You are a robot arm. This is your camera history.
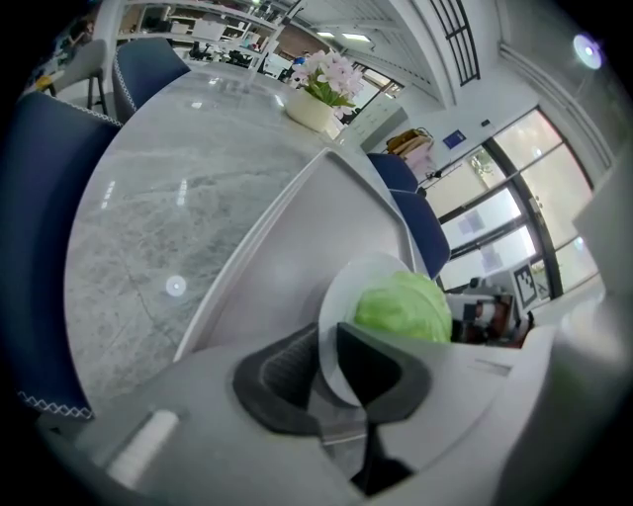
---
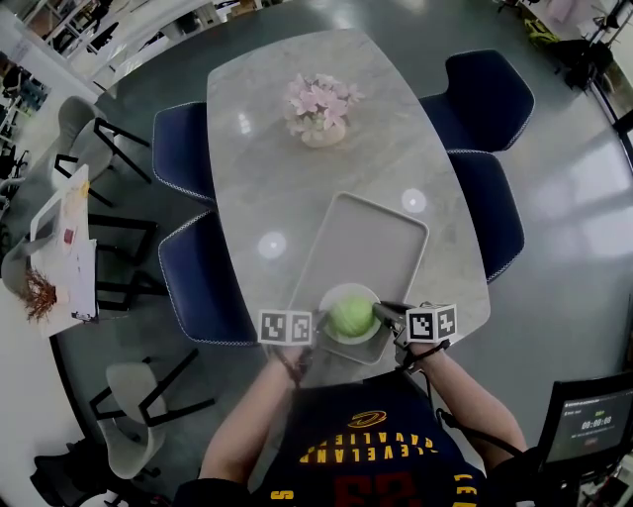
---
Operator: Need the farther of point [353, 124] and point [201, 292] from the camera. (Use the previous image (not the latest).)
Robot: point [353, 124]
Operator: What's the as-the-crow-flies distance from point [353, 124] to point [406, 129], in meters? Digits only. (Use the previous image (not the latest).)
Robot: 1.3
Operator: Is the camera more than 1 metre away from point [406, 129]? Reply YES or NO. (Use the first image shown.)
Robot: YES
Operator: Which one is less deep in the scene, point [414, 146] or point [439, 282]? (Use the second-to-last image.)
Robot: point [414, 146]
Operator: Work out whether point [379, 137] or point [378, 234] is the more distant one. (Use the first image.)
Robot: point [379, 137]
